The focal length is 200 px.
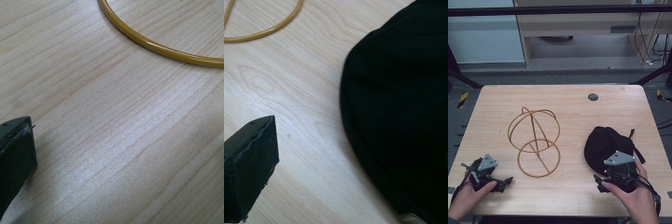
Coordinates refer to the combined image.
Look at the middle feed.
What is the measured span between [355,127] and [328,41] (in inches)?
4.60

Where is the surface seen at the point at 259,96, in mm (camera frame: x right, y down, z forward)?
(-71, -14, 193)

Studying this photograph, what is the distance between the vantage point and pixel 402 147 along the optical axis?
13.6 centimetres

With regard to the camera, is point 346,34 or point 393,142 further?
point 346,34

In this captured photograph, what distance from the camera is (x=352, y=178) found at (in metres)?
0.168

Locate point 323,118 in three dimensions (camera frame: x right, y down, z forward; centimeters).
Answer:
(-1.1, 0.6, 18.9)

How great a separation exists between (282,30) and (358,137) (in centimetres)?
15.4

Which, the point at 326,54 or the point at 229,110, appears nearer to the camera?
the point at 229,110

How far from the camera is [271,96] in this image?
0.194 metres

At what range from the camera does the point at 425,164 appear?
13.1 cm

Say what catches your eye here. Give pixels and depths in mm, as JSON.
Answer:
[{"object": "black cap", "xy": [445, 74], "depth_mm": 122}]

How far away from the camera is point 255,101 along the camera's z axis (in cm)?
19.1

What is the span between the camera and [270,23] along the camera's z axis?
23.2 cm

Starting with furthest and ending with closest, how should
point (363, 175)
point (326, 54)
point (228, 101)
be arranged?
point (326, 54) > point (228, 101) > point (363, 175)

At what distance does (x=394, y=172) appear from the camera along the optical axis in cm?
13.9

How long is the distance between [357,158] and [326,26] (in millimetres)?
156

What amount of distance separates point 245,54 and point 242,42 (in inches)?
0.67

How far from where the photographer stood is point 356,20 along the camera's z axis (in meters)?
0.246
